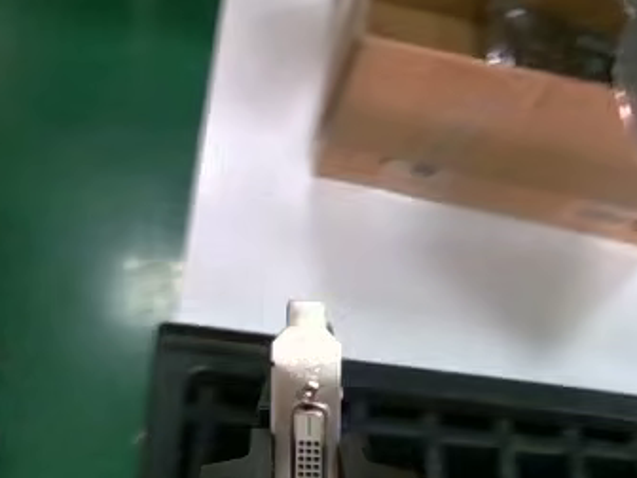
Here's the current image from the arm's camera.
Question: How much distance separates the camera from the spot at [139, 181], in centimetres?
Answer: It's about 141.9 centimetres away.

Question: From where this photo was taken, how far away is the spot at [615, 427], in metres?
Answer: Its depth is about 0.412 metres.

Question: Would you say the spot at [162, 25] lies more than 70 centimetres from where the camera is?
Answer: yes

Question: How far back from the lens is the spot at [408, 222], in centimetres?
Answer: Approximately 62.3 centimetres.

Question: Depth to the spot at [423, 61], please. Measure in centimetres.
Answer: It's 49.7 centimetres away.

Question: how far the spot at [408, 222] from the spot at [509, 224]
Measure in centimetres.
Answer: Roughly 9.0 centimetres in a straight line.

